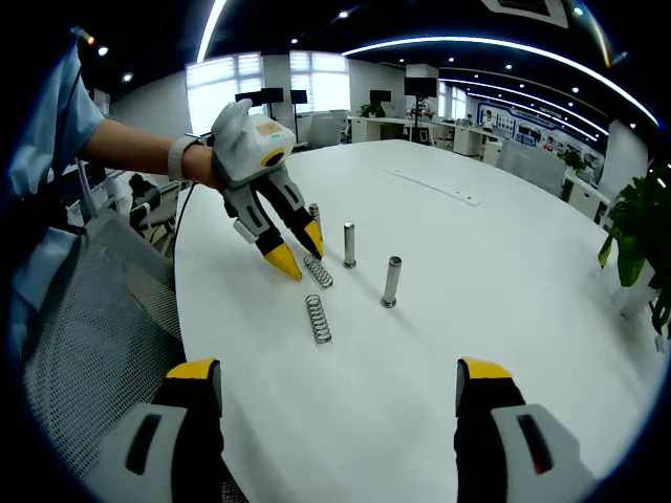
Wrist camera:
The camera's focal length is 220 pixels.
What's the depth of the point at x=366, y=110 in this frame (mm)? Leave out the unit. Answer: 3471
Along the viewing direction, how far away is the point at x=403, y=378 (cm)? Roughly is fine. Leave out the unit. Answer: 17
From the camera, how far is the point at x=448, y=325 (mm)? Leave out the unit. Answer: 206
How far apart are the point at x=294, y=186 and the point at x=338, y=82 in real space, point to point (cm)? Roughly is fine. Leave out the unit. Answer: 561
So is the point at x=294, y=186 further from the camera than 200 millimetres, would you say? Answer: Yep
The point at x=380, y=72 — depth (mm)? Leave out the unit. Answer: 4294
